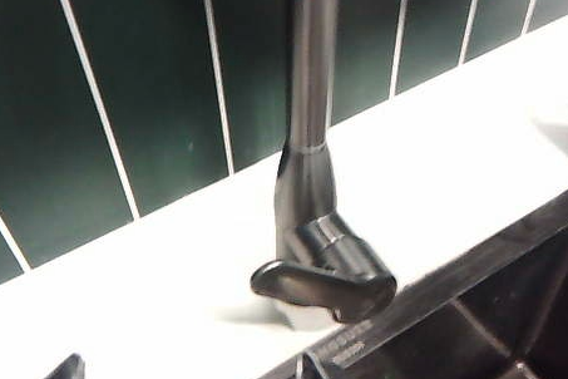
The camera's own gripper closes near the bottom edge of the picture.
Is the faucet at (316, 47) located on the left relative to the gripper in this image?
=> No.
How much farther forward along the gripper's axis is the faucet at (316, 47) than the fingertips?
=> Approximately 20.0 cm.
